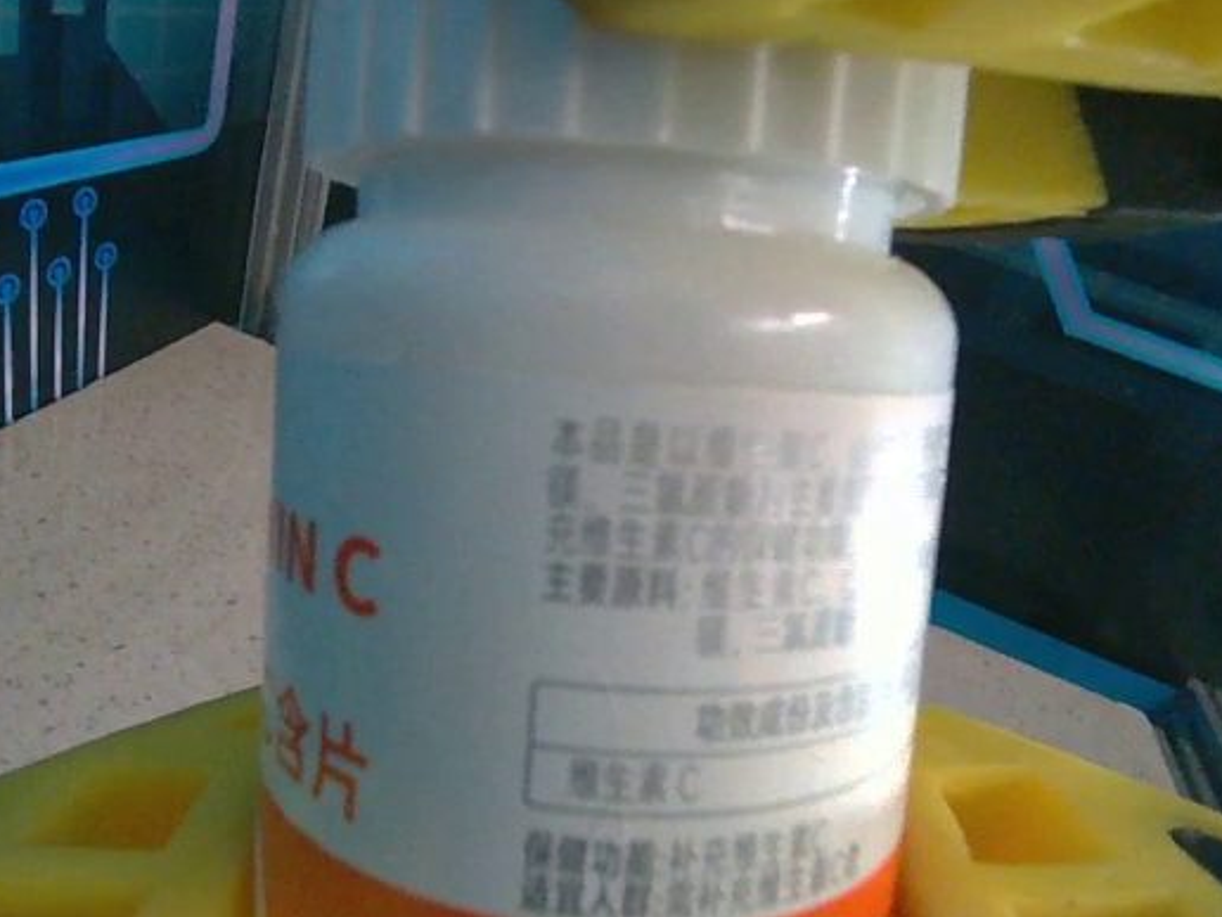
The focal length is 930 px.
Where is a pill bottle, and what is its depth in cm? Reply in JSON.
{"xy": [614, 377], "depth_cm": 4.9}
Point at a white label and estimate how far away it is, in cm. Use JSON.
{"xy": [593, 631], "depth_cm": 5.0}
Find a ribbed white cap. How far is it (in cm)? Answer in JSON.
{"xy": [446, 43], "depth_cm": 5.2}
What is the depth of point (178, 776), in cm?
7.0
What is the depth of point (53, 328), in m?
0.54
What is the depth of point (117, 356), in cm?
60.4
